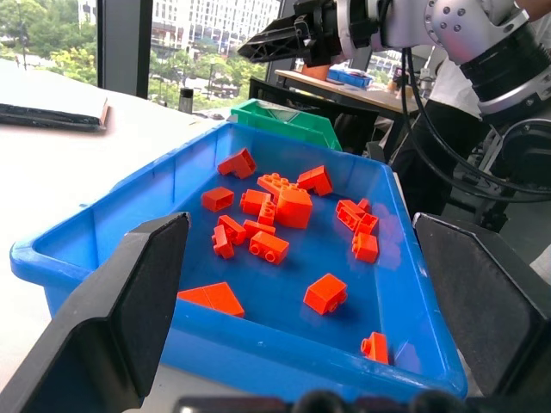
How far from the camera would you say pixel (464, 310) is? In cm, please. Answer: About 7.6 cm.
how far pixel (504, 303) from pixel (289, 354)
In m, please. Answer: About 0.097 m.
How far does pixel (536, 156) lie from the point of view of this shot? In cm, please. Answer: About 27.9 cm.
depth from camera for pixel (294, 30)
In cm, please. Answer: About 30.7 cm.
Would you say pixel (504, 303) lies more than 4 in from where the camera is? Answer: No.
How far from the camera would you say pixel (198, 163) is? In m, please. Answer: About 0.353 m.
